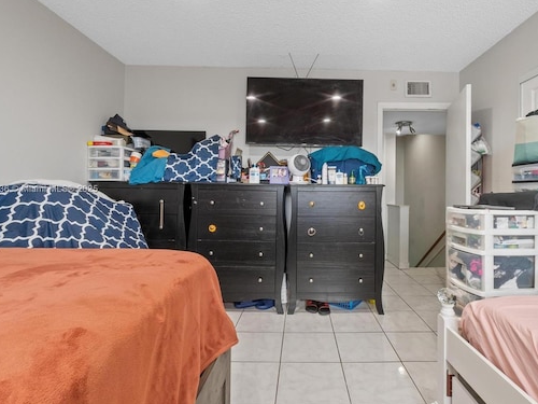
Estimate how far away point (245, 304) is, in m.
2.496
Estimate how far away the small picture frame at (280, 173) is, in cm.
250.8
